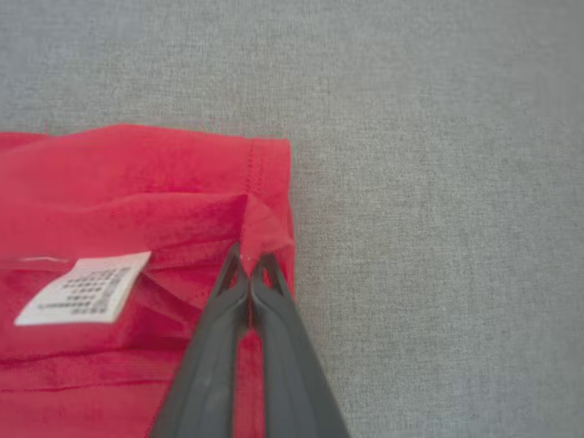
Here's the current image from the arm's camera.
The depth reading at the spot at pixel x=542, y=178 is 183 mm.
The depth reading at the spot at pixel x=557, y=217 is 179 mm.
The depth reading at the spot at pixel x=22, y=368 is 115 mm.
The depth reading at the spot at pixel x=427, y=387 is 146 mm.
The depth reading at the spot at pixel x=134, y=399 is 115 mm.
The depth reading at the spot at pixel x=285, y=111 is 164 mm.
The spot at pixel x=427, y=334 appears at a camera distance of 151 mm.
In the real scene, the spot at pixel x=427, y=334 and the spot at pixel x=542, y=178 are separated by 115 mm, point to point.
